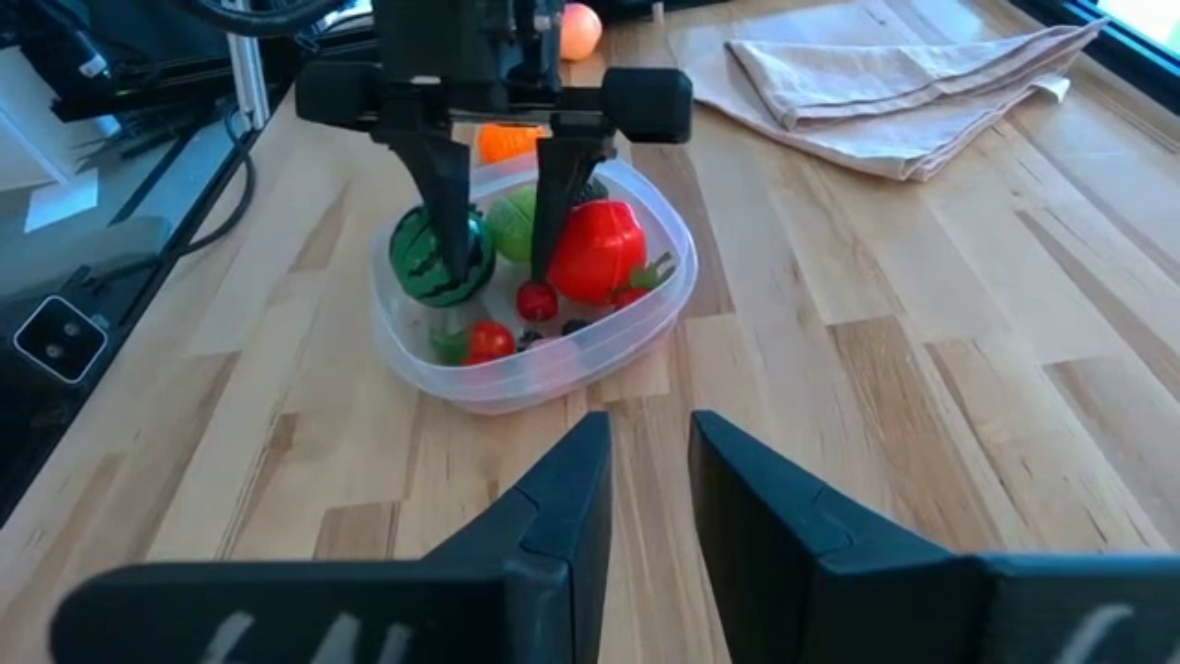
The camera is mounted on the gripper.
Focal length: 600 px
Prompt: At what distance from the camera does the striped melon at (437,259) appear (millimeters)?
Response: 307 millimeters

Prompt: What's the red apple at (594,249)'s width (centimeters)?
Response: 4.4 centimeters

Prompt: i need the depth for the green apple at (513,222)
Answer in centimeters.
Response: 32.9 centimeters

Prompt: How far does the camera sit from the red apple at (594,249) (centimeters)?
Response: 30.3 centimeters

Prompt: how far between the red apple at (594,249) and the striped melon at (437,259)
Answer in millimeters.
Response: 81 millimeters

